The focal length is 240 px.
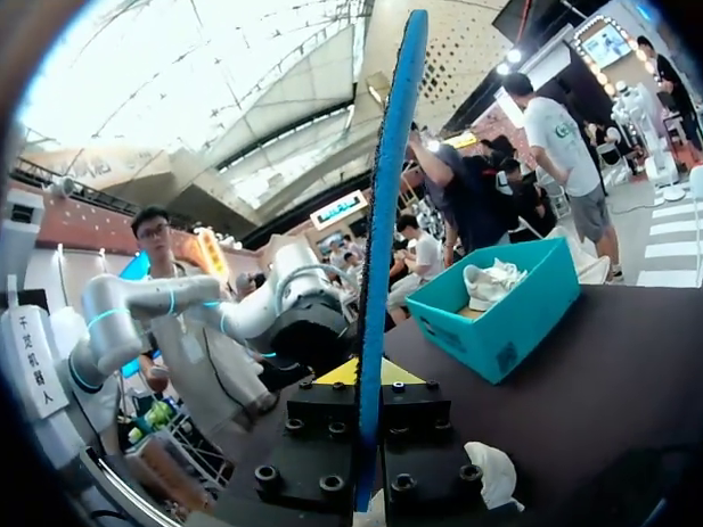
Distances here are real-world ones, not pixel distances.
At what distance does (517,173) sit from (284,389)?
2.207 meters

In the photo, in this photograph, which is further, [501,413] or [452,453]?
[501,413]

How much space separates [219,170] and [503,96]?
752.0cm

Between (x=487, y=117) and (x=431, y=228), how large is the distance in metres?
3.883

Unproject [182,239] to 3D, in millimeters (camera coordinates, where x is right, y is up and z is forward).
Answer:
(-3635, 537, 4216)

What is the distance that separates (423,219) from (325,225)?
10.354ft

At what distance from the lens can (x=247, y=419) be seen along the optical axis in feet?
2.286

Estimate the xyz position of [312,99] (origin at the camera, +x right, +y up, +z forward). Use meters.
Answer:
(-1.048, 4.110, 4.954)

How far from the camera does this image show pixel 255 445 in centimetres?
50.1

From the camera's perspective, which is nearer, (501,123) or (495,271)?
(495,271)

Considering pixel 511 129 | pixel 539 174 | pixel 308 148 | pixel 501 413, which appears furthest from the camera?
pixel 308 148

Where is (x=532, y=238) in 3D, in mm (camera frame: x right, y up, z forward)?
(1432, 214, 1508)

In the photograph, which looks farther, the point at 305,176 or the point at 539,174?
the point at 305,176

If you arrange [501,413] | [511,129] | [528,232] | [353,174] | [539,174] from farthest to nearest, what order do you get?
[353,174] → [511,129] → [539,174] → [528,232] → [501,413]

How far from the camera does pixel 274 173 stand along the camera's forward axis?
20.864 feet

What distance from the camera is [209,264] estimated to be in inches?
176.30

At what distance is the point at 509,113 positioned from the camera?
4253mm

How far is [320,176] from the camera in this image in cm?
664.2

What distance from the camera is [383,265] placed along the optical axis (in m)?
0.064

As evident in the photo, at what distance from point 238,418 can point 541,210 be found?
242.8 centimetres

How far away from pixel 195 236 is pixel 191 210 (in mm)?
1099

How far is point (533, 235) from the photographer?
4.866ft

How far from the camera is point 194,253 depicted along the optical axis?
4384 mm
